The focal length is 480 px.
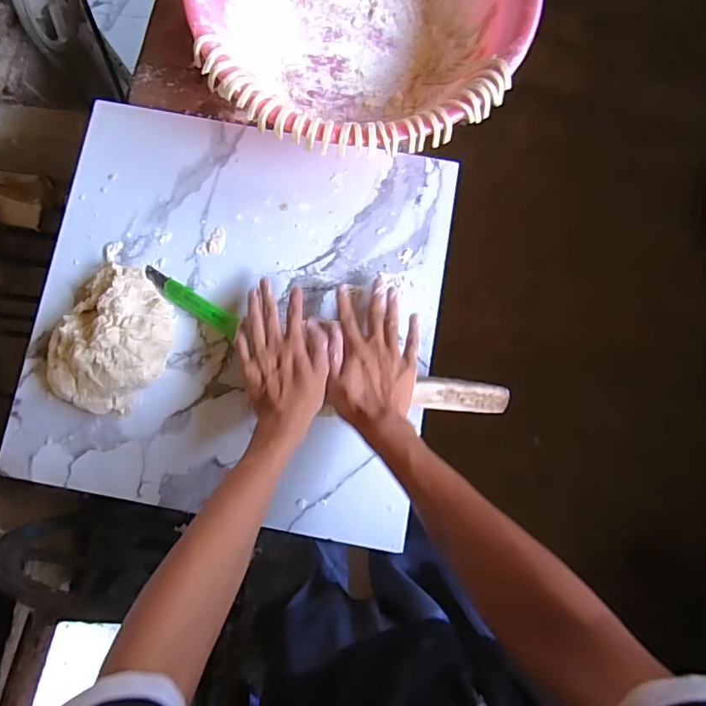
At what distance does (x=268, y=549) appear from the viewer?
2.585ft

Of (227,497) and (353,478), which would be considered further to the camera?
(353,478)

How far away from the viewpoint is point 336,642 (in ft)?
1.922

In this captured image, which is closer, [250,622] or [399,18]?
[250,622]

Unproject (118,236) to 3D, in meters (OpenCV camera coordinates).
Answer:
(-0.307, -0.152, 0.588)

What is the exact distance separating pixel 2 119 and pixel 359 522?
0.931 metres

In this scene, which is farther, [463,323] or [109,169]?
[463,323]

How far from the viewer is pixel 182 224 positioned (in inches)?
23.39

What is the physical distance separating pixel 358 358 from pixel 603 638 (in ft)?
1.009

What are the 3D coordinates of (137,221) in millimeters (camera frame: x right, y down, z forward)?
(-283, -173, 589)

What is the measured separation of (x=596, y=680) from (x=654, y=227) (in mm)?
1797

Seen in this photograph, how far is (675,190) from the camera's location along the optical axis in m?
1.685

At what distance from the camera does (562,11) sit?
184.0cm

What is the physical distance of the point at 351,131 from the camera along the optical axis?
1.711ft

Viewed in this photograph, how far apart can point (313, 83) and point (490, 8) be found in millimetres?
245

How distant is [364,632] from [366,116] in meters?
0.648

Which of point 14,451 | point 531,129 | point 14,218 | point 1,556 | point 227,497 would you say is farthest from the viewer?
point 531,129

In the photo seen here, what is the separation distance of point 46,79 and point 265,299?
73.4 cm

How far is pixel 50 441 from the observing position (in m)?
0.563

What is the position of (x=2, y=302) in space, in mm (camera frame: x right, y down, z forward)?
(-732, -105, 926)

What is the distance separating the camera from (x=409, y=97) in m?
0.648

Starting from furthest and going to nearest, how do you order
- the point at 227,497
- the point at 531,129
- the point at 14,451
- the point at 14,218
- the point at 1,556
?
1. the point at 531,129
2. the point at 14,218
3. the point at 14,451
4. the point at 1,556
5. the point at 227,497

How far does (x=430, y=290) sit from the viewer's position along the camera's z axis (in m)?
0.625
